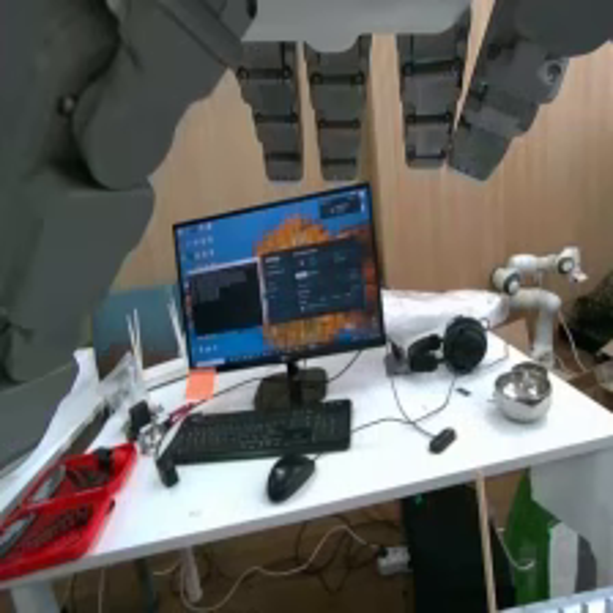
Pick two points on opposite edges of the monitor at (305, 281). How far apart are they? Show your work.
Actual size ~ 53.6 cm
Endpoints: (181, 298), (376, 272)
Apparent size = sqrt((376 - 181)**2 + (298 - 272)**2) = 197 px
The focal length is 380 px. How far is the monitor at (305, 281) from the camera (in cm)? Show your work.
Depth = focal length * actual size / apparent size = 380 * 53.6 / 197 = 103.4 cm
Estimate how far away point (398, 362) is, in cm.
108.2
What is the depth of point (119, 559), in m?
0.67
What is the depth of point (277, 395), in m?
1.02
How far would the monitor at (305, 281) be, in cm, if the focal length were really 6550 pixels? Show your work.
Depth = focal length * actual size / apparent size = 6550 * 53.6 / 197 = 1782.1 cm
